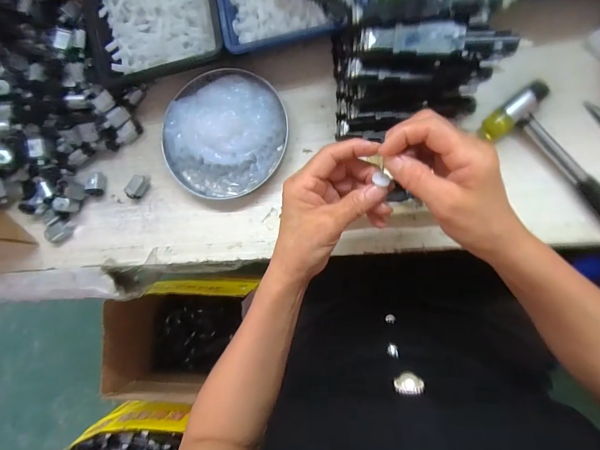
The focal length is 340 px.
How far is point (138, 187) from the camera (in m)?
0.392
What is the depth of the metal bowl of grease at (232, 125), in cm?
37.8
